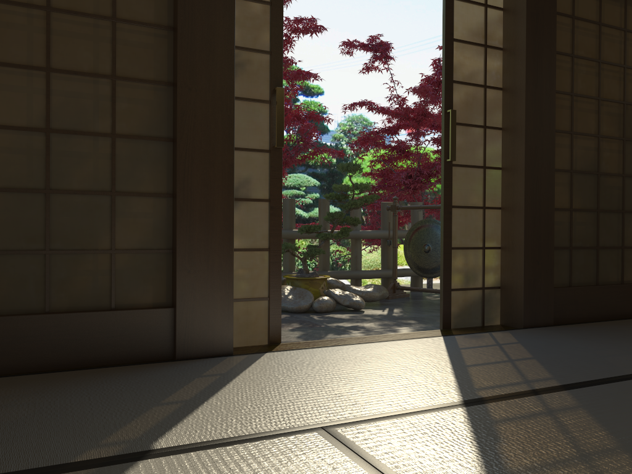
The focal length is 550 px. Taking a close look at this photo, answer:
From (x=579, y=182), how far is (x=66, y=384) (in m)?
3.22

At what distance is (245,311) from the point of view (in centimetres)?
274

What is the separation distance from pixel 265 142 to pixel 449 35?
1.36 meters

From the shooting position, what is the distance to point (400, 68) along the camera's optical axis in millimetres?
9876

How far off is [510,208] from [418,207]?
2110mm

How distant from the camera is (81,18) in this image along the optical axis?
2.30 meters

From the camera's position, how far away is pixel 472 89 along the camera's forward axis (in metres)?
3.35

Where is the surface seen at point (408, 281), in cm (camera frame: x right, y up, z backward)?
(167, -80, -992)

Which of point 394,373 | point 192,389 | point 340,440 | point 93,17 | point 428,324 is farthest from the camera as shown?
point 428,324

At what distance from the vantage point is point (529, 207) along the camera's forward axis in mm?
3278

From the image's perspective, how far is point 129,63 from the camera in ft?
7.84

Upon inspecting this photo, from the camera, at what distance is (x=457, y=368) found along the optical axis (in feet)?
7.42

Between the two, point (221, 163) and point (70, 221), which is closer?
point (70, 221)

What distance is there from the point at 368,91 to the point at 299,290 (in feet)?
19.8

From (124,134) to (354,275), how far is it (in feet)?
12.4

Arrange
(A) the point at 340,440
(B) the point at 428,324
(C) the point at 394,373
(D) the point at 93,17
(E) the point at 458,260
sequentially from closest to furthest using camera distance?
(A) the point at 340,440, (C) the point at 394,373, (D) the point at 93,17, (E) the point at 458,260, (B) the point at 428,324

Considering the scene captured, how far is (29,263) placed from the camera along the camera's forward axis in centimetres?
223

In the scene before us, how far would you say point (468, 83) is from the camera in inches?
131

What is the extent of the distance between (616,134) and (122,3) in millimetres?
3222

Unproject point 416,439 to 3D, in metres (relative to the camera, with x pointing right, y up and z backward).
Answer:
(0.27, -0.55, -1.48)

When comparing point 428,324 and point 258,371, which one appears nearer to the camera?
point 258,371

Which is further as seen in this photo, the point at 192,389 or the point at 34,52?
the point at 34,52

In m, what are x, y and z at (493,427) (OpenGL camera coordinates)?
(0.51, -0.55, -1.58)
